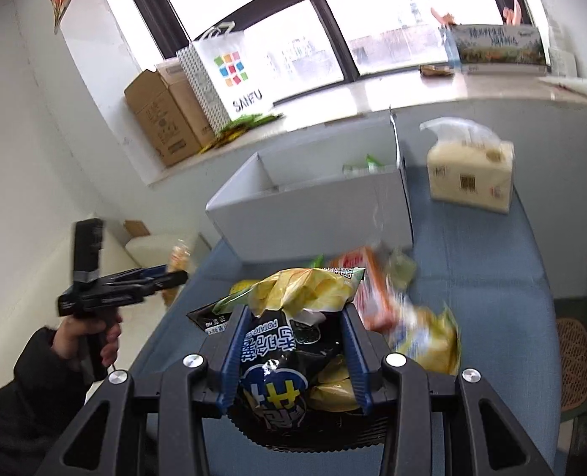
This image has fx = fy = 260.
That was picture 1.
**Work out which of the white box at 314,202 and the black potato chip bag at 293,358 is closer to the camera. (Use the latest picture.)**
the black potato chip bag

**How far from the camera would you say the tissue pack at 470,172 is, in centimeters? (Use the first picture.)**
29.2 centimeters

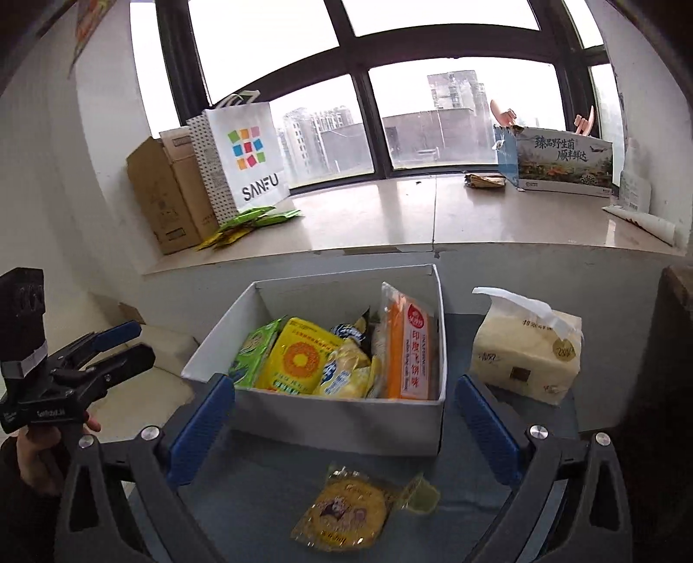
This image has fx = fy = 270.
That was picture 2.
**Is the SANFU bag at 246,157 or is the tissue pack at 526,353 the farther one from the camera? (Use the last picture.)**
the SANFU bag

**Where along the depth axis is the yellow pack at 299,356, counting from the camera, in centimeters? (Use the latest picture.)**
33.0 centimeters

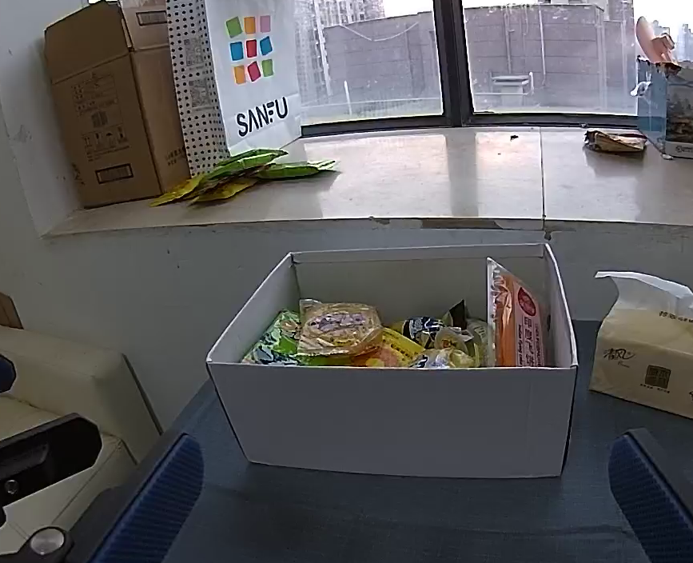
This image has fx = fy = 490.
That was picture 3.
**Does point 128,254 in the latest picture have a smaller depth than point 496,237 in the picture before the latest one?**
nope

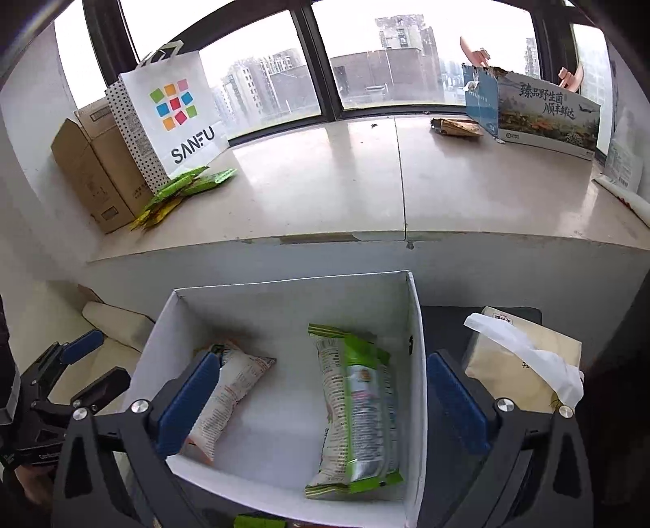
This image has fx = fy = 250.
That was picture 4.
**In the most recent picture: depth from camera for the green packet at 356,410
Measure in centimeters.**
19.5 centimeters

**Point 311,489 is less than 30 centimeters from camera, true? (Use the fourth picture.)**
yep

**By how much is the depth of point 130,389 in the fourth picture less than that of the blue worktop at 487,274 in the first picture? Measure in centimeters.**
4.0 centimeters

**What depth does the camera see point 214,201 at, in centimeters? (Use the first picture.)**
40.5 centimeters

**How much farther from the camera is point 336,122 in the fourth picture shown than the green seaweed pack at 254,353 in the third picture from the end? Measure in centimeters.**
25.8 centimeters

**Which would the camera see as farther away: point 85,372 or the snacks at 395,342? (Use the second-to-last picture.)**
point 85,372

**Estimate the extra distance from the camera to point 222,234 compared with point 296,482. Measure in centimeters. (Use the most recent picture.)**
12.2 centimeters

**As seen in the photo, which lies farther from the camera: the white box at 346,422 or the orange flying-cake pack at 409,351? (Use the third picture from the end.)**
the orange flying-cake pack

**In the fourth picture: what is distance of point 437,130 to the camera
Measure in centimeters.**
41.2 centimeters

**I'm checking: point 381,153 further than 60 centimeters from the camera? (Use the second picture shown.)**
yep

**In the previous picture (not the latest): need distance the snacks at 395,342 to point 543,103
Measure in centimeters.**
75.8 centimeters

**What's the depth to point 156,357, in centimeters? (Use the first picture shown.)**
34.6 centimeters

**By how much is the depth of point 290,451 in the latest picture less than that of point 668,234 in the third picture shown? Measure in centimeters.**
22.8 centimeters

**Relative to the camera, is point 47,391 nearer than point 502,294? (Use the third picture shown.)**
nope

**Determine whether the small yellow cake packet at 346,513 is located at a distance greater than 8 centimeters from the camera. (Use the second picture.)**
yep

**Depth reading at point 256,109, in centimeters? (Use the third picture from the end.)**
71.7 centimeters

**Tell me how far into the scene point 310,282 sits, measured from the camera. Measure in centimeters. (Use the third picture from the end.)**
39.5 centimeters

